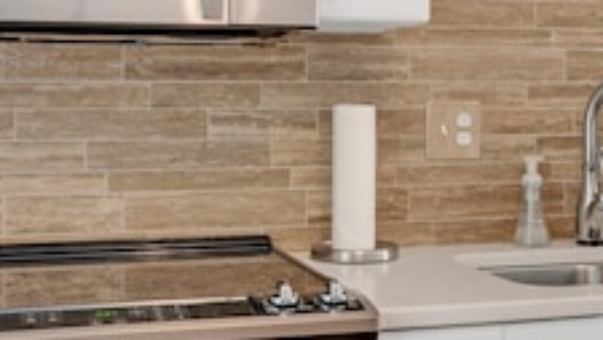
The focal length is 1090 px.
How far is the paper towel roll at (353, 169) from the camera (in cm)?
220.5
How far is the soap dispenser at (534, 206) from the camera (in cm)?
242.0
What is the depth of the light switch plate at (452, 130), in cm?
246.7
